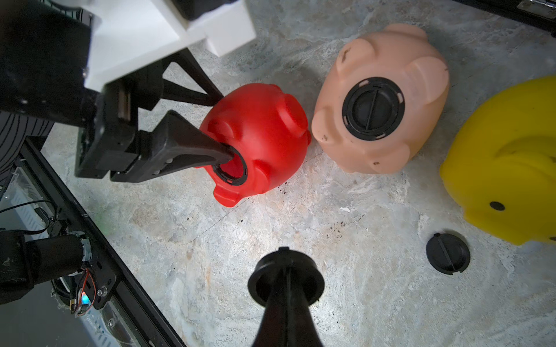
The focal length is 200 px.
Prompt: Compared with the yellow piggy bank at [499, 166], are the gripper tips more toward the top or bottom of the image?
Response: bottom

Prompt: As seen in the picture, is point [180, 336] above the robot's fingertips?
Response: no

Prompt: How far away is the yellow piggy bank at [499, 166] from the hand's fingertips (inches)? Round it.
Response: 6 in

